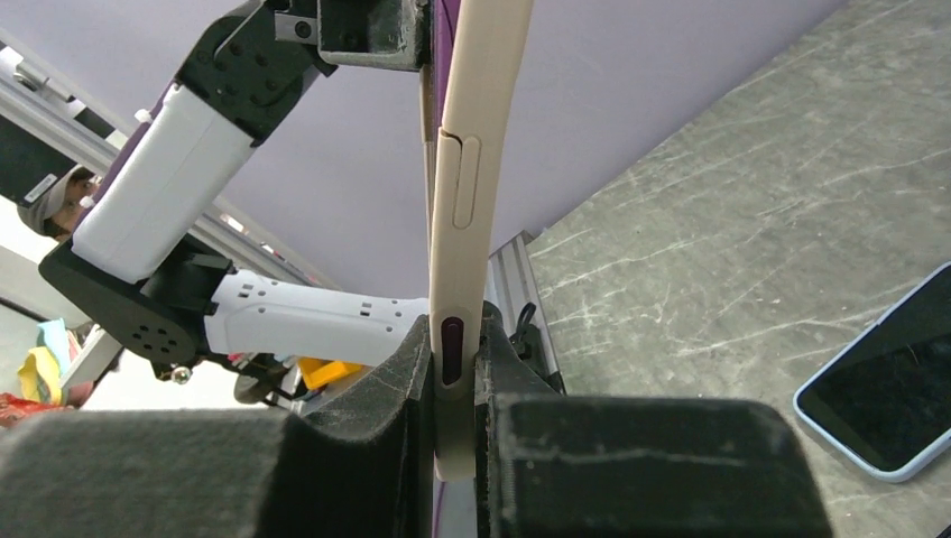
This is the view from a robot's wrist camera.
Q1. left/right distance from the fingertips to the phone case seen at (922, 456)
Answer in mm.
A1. right 257 millimeters

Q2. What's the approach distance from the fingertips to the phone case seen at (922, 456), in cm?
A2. 1.4 centimeters

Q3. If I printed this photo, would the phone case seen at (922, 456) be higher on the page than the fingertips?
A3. no

